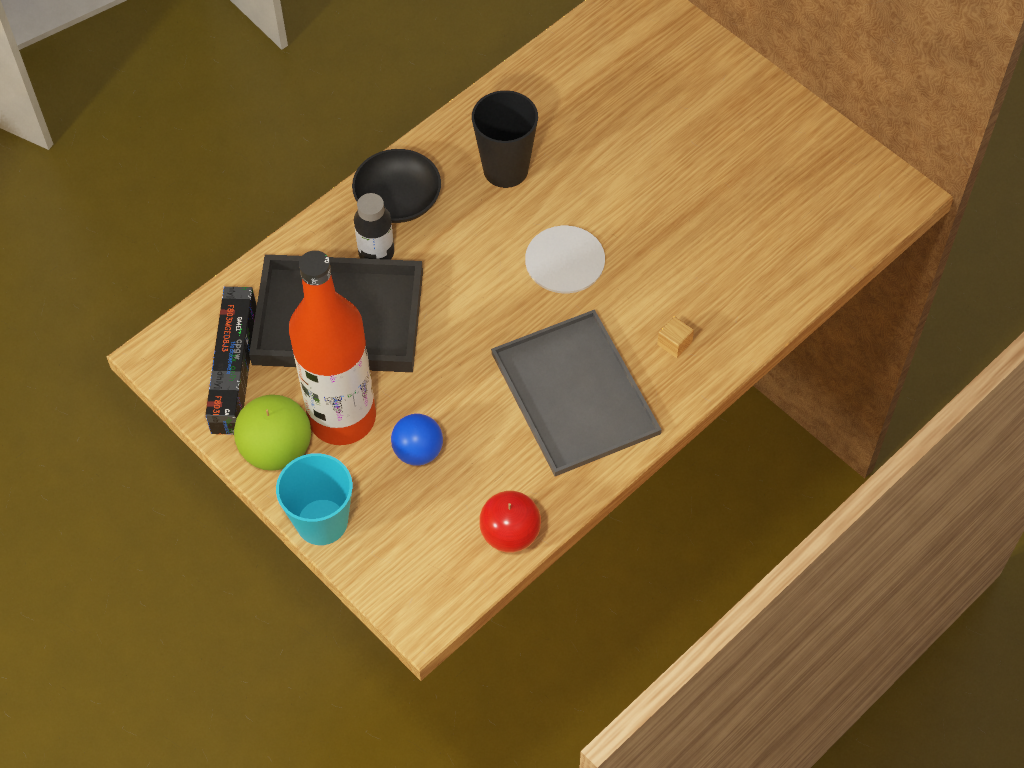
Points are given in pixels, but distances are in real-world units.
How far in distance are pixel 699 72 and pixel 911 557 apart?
0.670 meters

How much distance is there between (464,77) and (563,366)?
4.139 feet

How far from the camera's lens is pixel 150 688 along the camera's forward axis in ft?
8.550

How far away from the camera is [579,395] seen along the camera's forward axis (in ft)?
6.621

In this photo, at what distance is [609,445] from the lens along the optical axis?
1.986m

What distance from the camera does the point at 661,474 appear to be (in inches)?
109.26

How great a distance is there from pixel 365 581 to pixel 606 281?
18.23 inches

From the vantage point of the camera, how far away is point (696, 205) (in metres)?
2.153

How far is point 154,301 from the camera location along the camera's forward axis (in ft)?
9.661

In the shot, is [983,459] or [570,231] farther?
[570,231]

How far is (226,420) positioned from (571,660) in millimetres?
845

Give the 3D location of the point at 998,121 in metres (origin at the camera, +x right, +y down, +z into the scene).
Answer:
(0.841, -0.454, 3.118)

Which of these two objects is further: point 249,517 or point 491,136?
point 249,517

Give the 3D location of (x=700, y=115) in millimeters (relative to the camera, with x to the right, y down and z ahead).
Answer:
(232, -331, 2222)

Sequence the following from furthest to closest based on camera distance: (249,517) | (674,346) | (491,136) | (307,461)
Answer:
(249,517) → (491,136) → (674,346) → (307,461)

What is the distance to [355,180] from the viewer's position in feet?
7.032

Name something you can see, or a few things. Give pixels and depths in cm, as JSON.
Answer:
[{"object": "box", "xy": [231, 359], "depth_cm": 199.9}]

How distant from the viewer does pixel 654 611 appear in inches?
104.73
